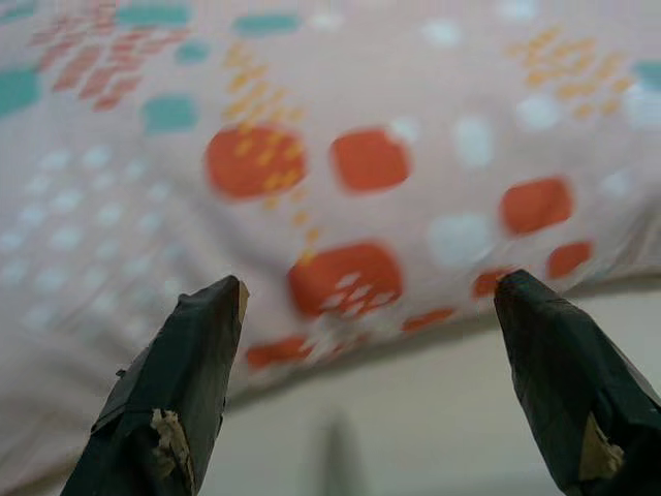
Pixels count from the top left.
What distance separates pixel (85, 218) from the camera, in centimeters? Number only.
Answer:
14.2
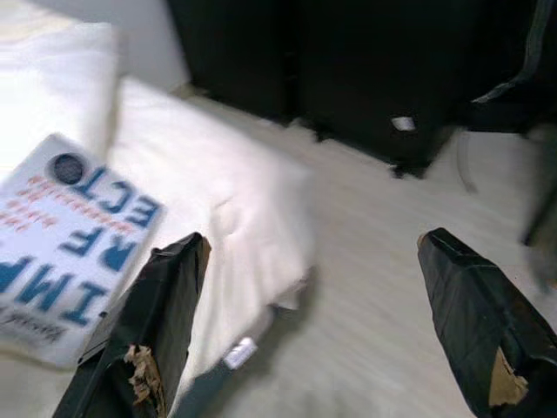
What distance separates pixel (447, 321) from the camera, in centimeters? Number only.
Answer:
8.7
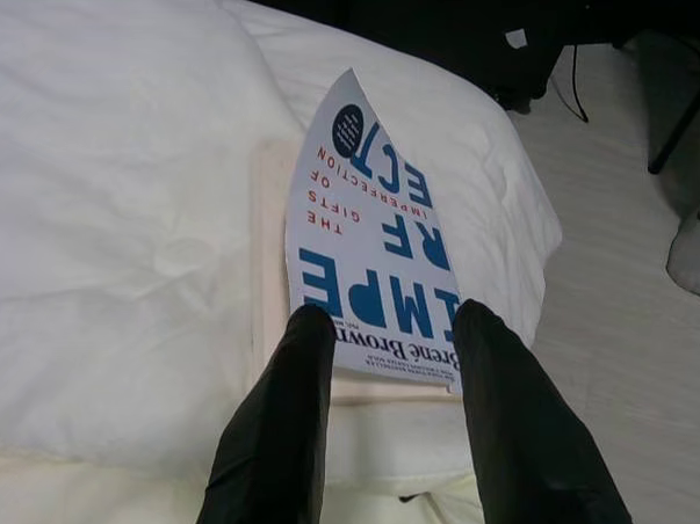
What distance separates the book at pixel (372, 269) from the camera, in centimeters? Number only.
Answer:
28.8
